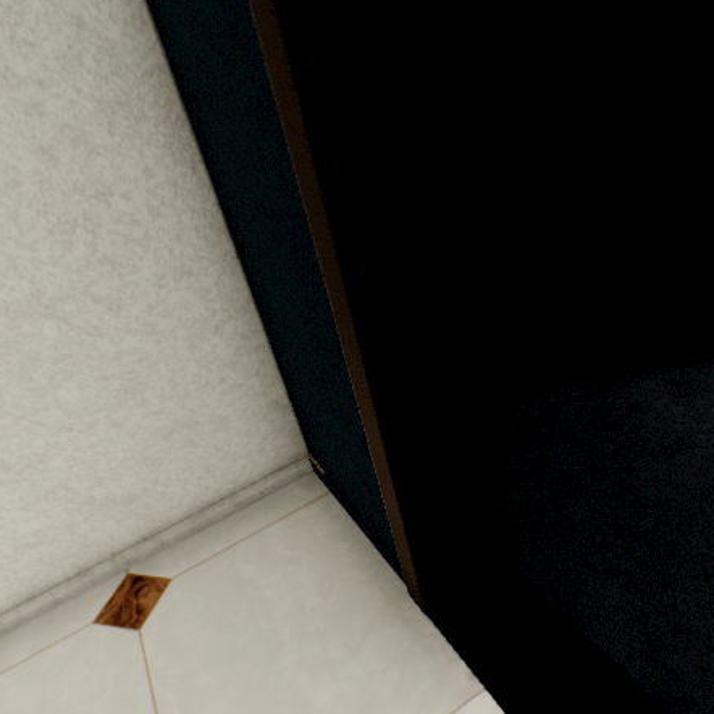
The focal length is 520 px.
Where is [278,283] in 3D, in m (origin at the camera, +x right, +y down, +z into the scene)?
(-0.17, -0.15, 1.15)

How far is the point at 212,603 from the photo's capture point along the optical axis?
1.32 meters

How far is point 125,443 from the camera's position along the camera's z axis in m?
1.39

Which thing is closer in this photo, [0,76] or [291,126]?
[291,126]

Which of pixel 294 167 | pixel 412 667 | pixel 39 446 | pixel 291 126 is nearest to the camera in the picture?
pixel 291 126

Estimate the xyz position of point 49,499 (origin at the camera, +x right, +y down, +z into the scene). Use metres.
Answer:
(-0.82, 0.38, 1.34)

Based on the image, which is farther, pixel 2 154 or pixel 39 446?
pixel 39 446

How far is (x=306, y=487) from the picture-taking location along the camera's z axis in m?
1.64

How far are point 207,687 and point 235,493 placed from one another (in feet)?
1.92

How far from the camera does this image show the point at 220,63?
0.90 meters

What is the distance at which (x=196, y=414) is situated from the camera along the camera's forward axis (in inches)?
57.6

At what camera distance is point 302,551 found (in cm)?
141

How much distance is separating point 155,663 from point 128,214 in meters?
1.07

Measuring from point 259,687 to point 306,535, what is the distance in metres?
0.44

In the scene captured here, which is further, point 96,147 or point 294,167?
point 96,147

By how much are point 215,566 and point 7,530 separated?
539 mm

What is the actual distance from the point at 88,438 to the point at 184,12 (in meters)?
0.97

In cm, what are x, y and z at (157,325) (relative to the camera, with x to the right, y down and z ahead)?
(-51, -7, 134)

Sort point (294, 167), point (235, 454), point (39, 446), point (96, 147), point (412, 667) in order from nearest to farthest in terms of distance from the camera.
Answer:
point (294, 167), point (412, 667), point (96, 147), point (39, 446), point (235, 454)

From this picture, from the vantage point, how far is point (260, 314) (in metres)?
1.44

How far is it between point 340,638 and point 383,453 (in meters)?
0.55

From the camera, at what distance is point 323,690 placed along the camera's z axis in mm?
1052

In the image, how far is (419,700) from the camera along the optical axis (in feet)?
3.26
